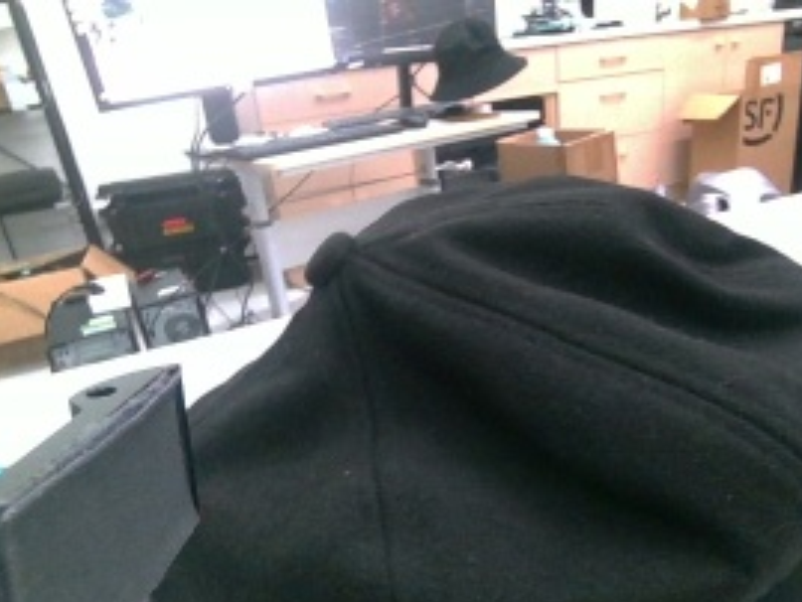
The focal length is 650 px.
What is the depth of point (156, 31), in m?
1.507
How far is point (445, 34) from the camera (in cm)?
168.2
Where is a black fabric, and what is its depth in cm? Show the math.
Position in the image: (475, 67)
Endpoints: (436, 59), (526, 59)
Apparent size = 526 - 436 = 90 px
Actual size ~ 23.6 cm
Depth = focal length * actual size / apparent size = 650 * 23.6 / 90 = 170.4 cm
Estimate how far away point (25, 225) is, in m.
2.713
